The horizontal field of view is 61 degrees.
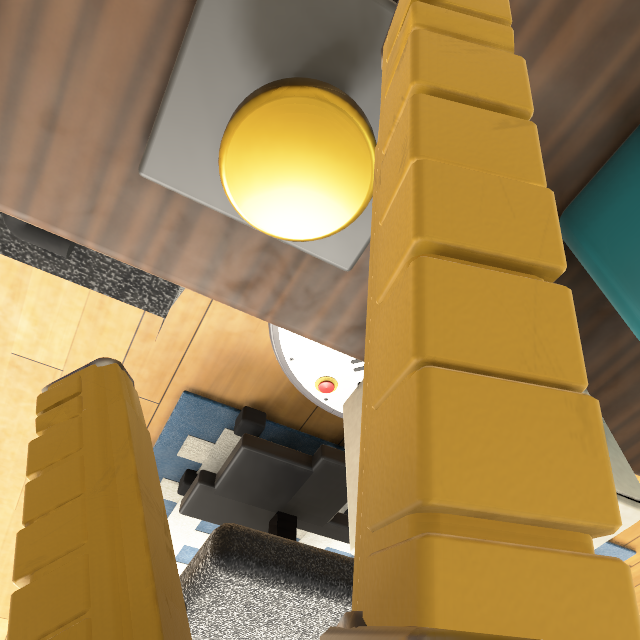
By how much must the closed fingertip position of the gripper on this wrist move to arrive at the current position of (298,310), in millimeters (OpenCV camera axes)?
(-20, -6, 246)

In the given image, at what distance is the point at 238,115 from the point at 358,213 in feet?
0.22

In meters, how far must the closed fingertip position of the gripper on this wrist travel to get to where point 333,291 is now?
0.24

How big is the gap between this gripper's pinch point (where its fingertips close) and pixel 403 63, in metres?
0.08

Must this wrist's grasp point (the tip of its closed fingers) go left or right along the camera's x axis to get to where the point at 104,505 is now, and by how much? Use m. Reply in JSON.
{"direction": "left", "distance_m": 0.045}

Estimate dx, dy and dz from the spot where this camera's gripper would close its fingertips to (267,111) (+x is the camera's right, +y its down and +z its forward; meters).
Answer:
(-0.025, -0.083, 0.076)

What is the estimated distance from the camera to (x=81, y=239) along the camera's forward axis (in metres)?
0.35

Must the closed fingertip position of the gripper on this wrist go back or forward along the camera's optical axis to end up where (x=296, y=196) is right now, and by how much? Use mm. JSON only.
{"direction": "forward", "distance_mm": 98}

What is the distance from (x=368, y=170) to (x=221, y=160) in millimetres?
63

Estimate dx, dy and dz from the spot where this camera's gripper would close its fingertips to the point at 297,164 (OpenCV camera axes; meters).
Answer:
(-0.014, -0.066, 0.089)

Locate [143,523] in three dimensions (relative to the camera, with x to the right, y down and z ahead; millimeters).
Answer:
(-32, 37, 98)

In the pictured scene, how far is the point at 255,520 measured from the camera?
1.58m

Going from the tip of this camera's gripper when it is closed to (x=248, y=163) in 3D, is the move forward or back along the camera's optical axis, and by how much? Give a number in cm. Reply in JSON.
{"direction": "forward", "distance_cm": 8.9}

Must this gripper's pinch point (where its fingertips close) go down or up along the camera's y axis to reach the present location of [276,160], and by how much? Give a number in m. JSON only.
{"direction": "up", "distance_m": 0.067}

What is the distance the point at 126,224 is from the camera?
1.134ft

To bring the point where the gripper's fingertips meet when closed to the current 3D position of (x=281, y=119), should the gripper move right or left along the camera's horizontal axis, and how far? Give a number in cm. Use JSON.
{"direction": "left", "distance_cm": 2.0}

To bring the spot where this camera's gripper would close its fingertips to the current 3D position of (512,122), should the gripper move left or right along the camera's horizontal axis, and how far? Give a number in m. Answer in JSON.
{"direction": "right", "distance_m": 0.020}

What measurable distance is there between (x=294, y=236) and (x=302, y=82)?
0.07 m

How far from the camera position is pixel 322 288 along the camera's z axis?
0.38 meters

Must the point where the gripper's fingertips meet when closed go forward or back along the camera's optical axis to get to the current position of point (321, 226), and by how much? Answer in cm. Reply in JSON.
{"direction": "forward", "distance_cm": 10.6}
